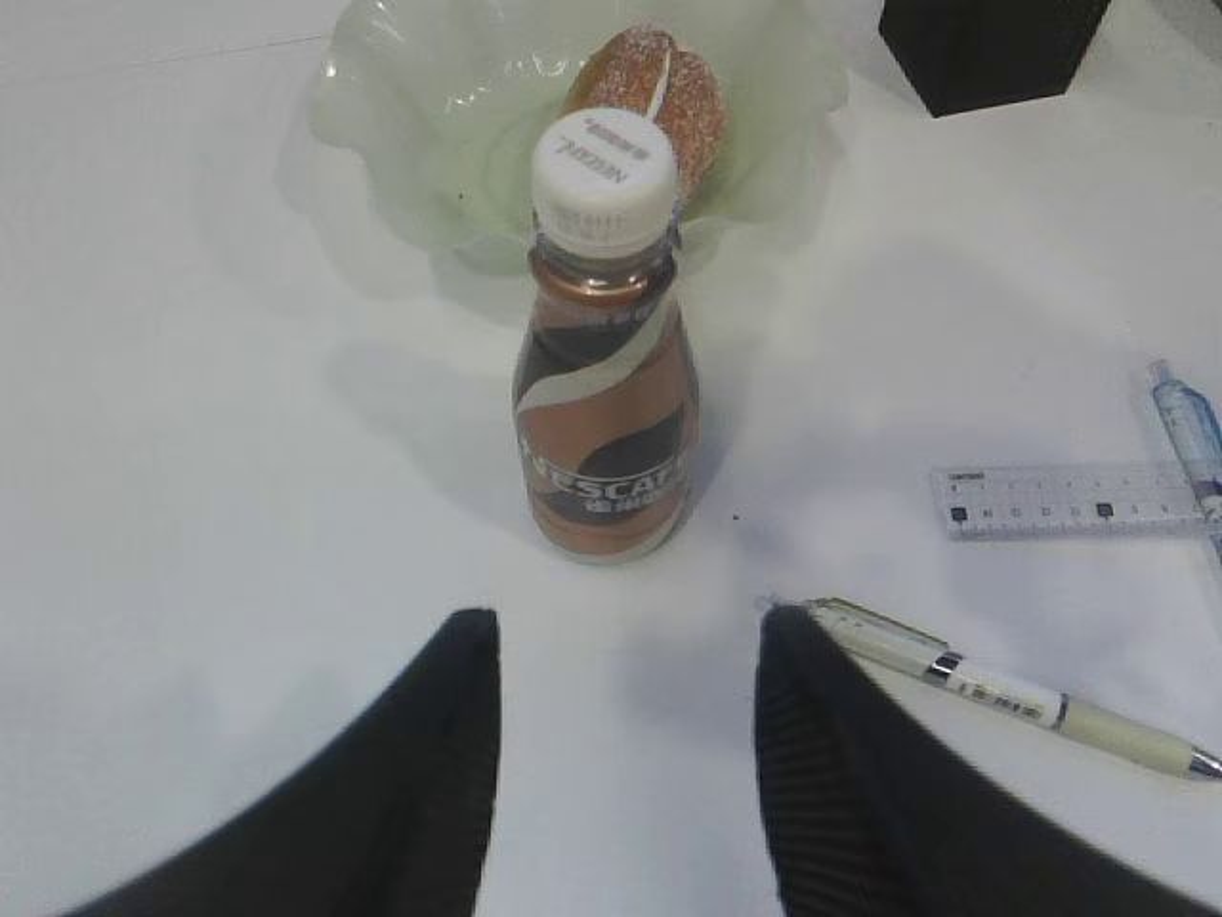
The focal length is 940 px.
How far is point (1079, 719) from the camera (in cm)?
29.6
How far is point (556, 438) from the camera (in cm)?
26.4
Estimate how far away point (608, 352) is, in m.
0.236
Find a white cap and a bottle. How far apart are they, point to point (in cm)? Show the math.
White cap: at (604, 176), depth ≈ 20.1 cm
Bottle: at (604, 381), depth ≈ 24.4 cm
Gap across the image ≈ 4.2 cm
Depth gap = 24.4 - 20.1 = 4.3 cm
Distance = √(gap across the image² + depth gap²) = √(4.2² + 4.3²) = 6.0 cm
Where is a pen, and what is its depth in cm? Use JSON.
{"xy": [902, 648], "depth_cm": 30.8}
